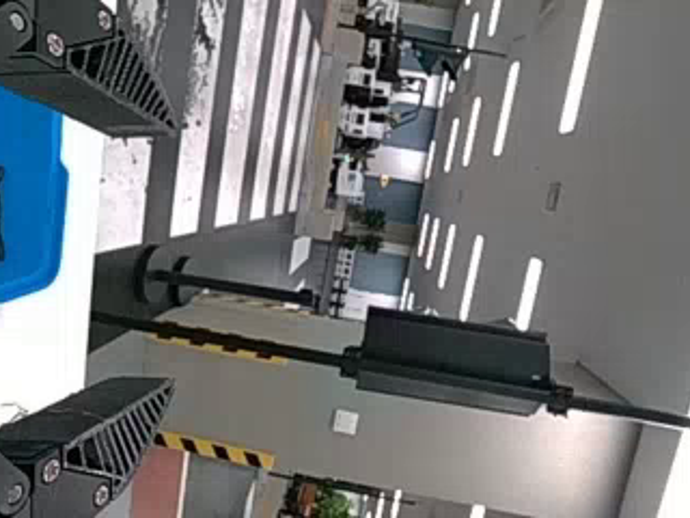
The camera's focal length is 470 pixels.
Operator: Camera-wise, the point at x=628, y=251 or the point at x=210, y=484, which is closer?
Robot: The point at x=628, y=251
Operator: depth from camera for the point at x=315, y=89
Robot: 6.53 meters
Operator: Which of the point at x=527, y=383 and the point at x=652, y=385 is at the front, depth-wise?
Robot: The point at x=527, y=383
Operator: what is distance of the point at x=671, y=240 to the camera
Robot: 2.49 meters
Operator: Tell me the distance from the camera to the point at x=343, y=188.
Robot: 9.58 meters
